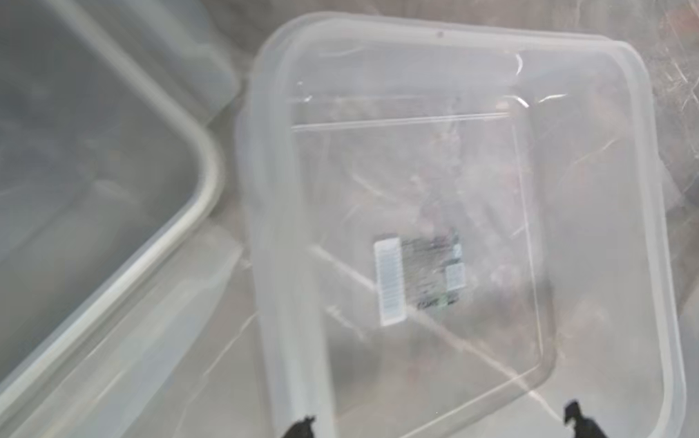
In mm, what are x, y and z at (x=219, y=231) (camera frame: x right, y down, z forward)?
(-44, 3, 185)

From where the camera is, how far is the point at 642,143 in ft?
0.612

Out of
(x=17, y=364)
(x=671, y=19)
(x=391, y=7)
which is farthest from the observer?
(x=671, y=19)

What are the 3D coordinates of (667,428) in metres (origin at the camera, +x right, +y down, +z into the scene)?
(0.142, 0.088, 0.187)

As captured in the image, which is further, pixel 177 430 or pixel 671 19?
pixel 671 19

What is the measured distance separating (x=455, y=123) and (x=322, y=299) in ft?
0.334

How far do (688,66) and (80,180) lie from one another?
40.3cm

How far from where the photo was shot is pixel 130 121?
0.174 metres

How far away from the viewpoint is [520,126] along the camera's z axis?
0.244 m

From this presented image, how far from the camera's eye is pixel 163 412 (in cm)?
17.9

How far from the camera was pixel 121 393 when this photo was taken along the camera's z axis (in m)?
0.175

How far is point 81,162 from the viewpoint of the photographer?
169 mm

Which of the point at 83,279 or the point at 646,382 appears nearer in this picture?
the point at 83,279

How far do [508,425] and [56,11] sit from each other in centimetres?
25.0

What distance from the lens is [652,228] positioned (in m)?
0.189

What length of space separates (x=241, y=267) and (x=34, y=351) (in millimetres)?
61

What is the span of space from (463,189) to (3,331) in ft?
0.571

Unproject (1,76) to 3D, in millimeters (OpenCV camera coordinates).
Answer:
(-100, -41, 162)

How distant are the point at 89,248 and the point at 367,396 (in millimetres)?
116

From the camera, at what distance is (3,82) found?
0.162 meters

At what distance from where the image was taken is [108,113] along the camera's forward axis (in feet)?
0.563

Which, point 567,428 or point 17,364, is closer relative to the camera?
point 17,364

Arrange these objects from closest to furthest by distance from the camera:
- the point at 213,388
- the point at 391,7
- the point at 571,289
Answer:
1. the point at 213,388
2. the point at 391,7
3. the point at 571,289
